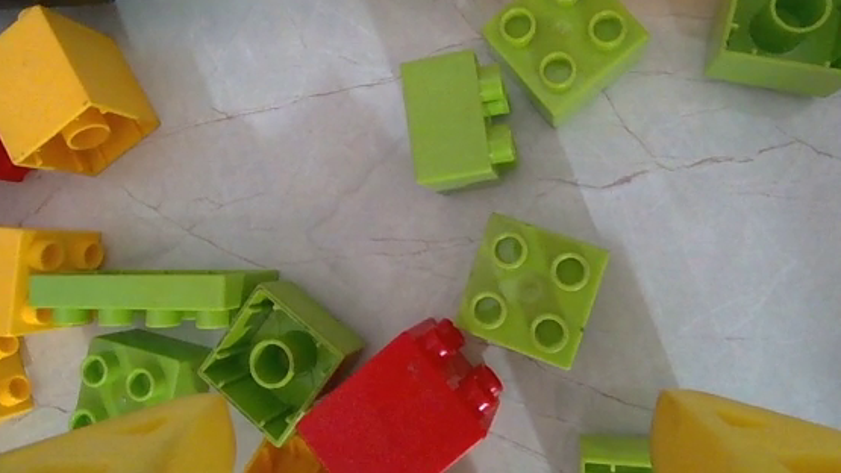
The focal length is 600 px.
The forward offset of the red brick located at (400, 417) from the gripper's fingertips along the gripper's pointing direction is 0.04 metres.
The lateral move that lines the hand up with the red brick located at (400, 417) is 0.01 metres to the left.
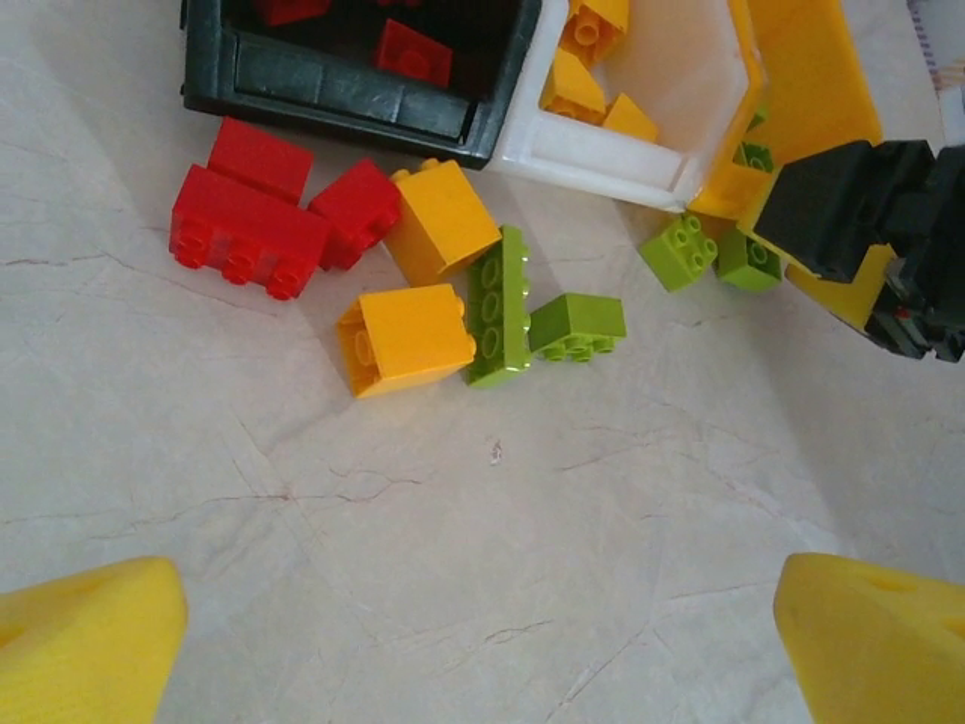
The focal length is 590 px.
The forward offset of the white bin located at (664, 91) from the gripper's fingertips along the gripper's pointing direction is 0.28 metres.
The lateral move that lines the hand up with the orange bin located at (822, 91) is 0.21 metres to the right.
